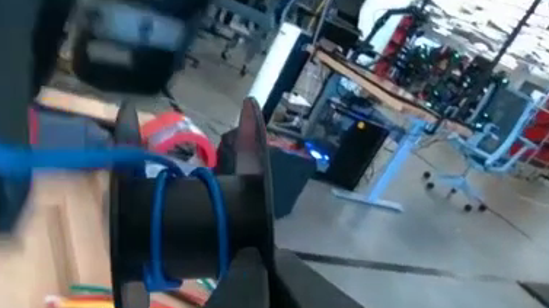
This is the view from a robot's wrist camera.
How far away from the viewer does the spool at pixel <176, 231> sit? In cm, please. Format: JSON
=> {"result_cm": 11.6}
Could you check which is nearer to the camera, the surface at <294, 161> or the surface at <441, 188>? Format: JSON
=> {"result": "surface at <294, 161>"}
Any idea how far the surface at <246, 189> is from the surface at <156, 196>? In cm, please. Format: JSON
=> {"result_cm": 2.3}
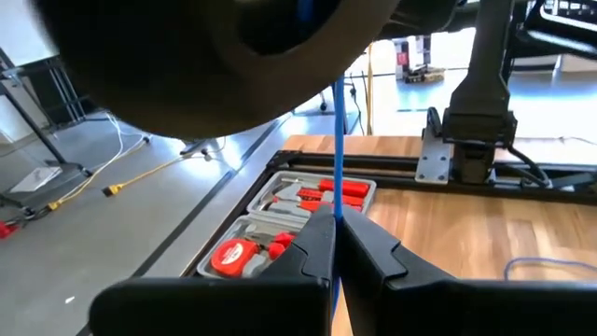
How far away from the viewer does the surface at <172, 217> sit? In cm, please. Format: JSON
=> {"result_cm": 177.1}
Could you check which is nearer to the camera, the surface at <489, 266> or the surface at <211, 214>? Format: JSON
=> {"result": "surface at <489, 266>"}
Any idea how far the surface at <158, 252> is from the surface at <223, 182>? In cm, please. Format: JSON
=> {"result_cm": 56.4}
